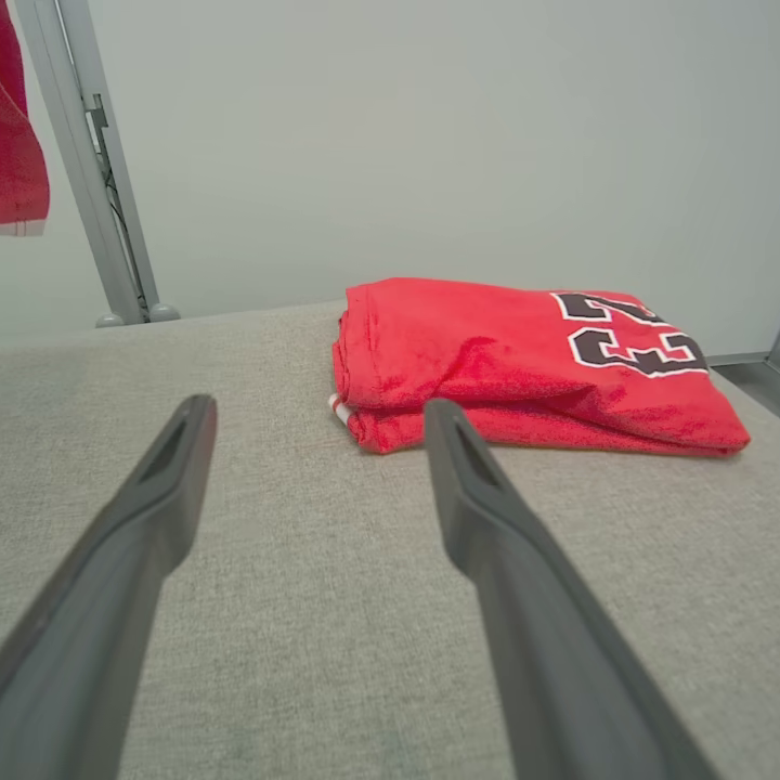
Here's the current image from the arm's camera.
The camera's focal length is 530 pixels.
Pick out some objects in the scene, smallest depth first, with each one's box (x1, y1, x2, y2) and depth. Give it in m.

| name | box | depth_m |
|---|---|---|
| red cloth | [334, 278, 750, 457] | 0.263 |
| gray metal rolling stand | [15, 0, 180, 328] | 0.519 |

